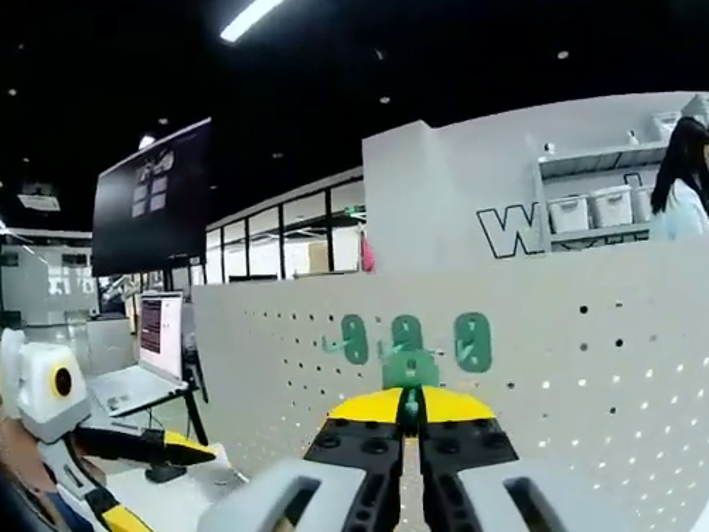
[request] Could you estimate how far pixel <630, 178> is from the camera?
A. 95.4 cm
B. 170.2 cm
[reply] B. 170.2 cm
[request] Find the distance between pixel <619, 375> and the camera.
A. 13.0 cm
B. 19.5 cm
[reply] A. 13.0 cm
[request] Is it pixel <337, 307> or pixel <375, 435> that's farther from the camera?
A. pixel <375, 435>
B. pixel <337, 307>
[reply] B. pixel <337, 307>
[request] Estimate depth: pixel <494, 286>.
A. 10.5 cm
B. 18.4 cm
C. 3.4 cm
D. 6.0 cm
[reply] B. 18.4 cm
[request] In this picture, how far from the camera is pixel <296, 442>?
A. 60.1 cm
B. 32.0 cm
[reply] B. 32.0 cm
[request] camera to pixel <278, 316> distance pls
A. 31.9 cm
B. 58.3 cm
C. 17.5 cm
[reply] A. 31.9 cm
[request] I'd like to know the distance between pixel <630, 178> and pixel <375, 435>.
A. 299.1 cm
B. 634.6 cm
C. 141.0 cm
D. 66.5 cm
[reply] A. 299.1 cm
